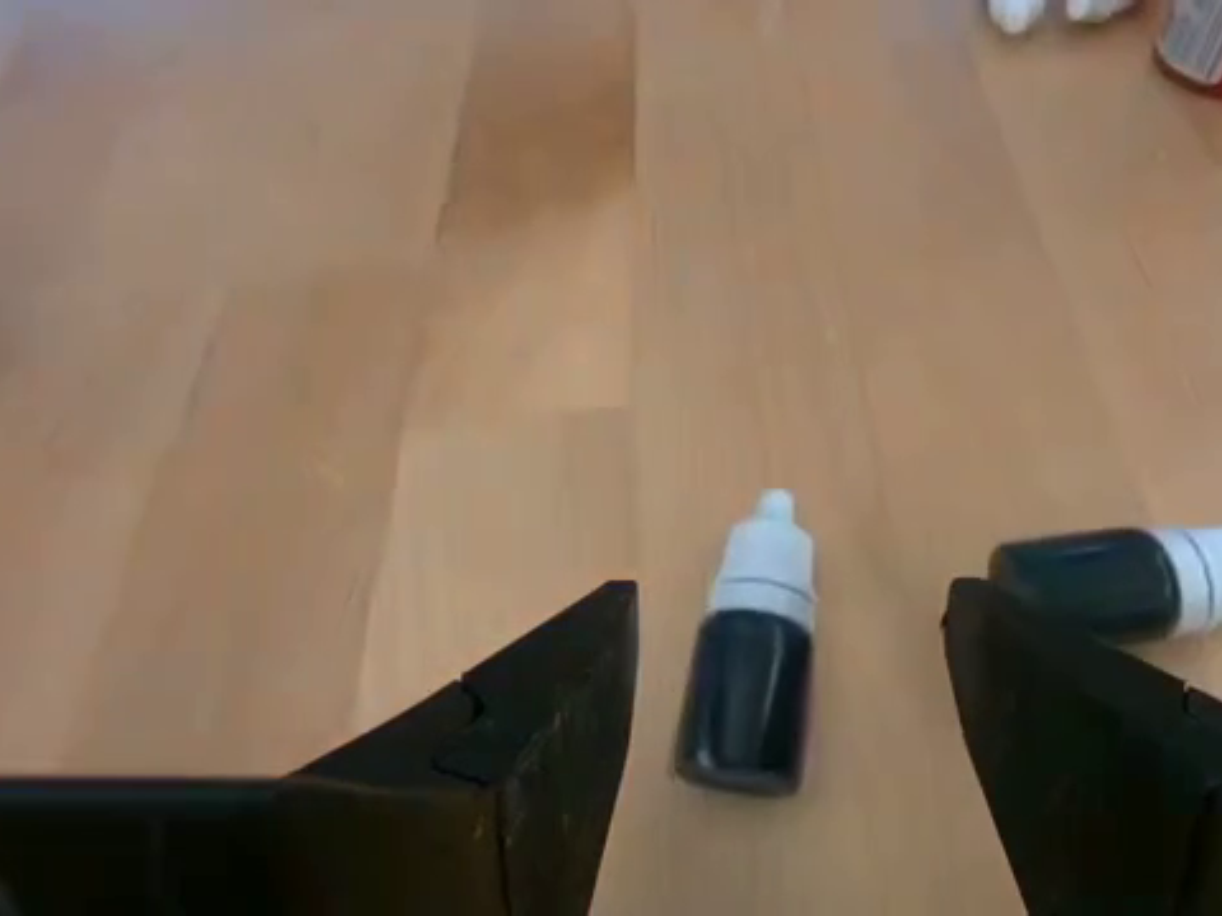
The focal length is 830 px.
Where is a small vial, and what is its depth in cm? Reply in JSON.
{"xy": [742, 739], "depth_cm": 11.5}
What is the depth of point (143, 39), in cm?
25.2
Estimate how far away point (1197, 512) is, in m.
0.147
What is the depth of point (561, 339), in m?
0.177
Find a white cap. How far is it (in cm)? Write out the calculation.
Location: (762, 581)
Edges: (726, 547), (811, 562)
Span in the image = sqrt((811 - 726)^2 + (562 - 547)^2) = 86 px
Physical span: about 1.4 cm
Distance from the camera = focal length * physical span / span in the image = 830 * 1.4 / 86 = 13.5 cm
